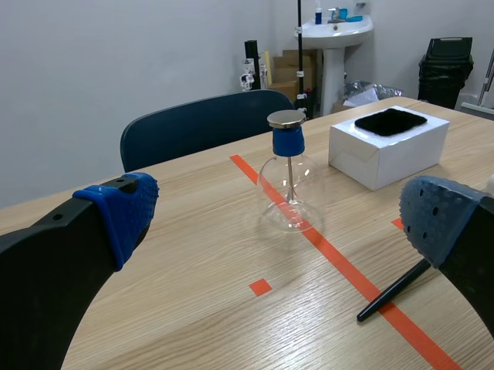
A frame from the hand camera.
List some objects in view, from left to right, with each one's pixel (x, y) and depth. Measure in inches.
1. dark blue chair: [165, 135], 26.6 in
2. black pole: [251, 48], 70.9 in
3. cardboard box: [285, 68], 98.5 in
4. clear glass bottle: [290, 186], 15.0 in
5. black pole: [301, 102], 86.6 in
6. cardboard box: [312, 53], 95.5 in
7. blue soap bottle: [318, 13], 89.9 in
8. white pedestal sink: [333, 38], 83.2 in
9. cardboard box: [337, 106], 94.5 in
10. white box: [375, 161], 17.9 in
11. black stick: [389, 294], 12.3 in
12. black trash bin: [448, 63], 80.0 in

